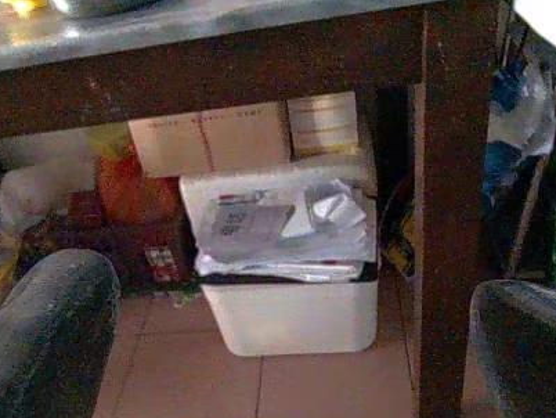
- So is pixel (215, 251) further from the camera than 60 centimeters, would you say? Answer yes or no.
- yes
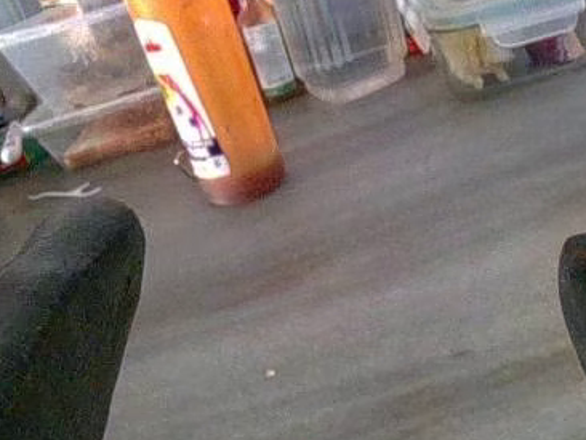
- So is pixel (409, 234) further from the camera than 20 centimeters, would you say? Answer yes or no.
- yes
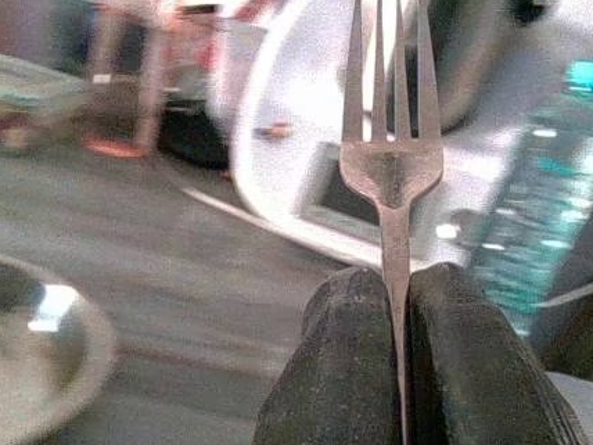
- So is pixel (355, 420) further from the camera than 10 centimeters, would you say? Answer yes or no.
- no
